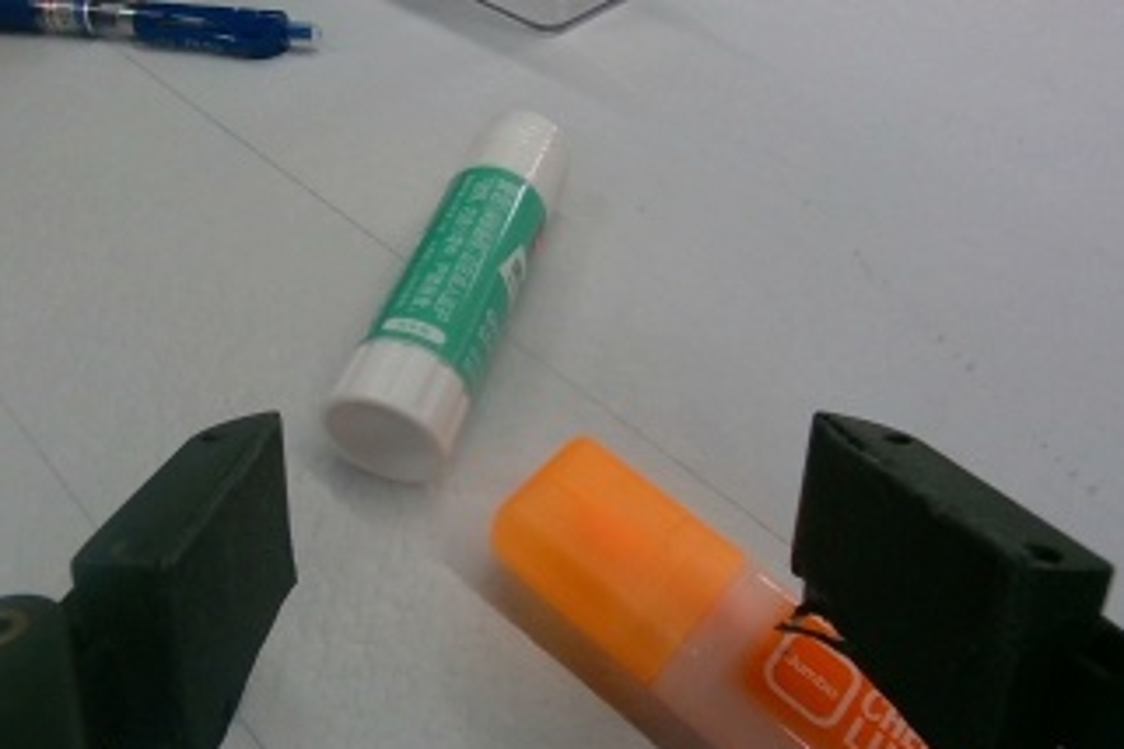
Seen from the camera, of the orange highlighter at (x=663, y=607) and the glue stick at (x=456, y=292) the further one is the glue stick.
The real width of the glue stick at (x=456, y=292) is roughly 2 cm.
